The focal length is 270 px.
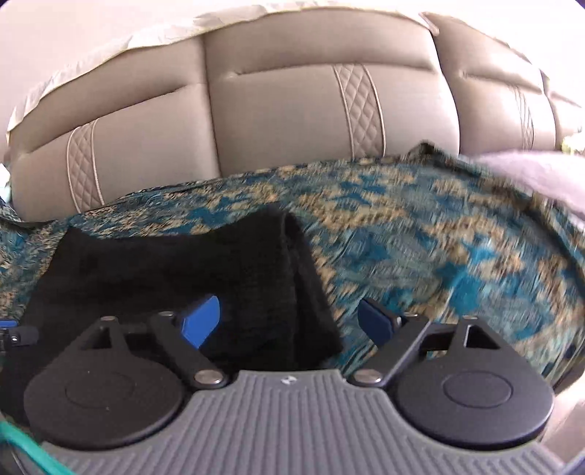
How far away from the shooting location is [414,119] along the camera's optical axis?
1.889 feet

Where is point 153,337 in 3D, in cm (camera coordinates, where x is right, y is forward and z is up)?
(-4.2, 7.4, -3.3)

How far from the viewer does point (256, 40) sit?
52.7 cm

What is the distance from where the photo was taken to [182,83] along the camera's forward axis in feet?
1.773

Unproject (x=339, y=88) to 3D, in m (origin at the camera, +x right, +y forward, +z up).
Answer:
(0.114, 0.544, 0.322)

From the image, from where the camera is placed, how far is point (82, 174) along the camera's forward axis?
49.7 centimetres

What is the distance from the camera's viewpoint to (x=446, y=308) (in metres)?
0.182

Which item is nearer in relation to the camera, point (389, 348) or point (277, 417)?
point (277, 417)

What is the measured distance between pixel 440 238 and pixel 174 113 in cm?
56.2

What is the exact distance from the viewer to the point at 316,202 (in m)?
0.356

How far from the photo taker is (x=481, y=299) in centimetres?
18.4

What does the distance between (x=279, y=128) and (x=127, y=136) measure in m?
0.347

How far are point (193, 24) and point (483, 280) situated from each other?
0.766 m

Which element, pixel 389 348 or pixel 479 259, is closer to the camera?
pixel 389 348

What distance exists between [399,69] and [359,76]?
0.134 meters

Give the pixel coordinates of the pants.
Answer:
[183, 263]

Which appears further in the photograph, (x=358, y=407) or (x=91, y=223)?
(x=91, y=223)

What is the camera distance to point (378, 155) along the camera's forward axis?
0.584 metres
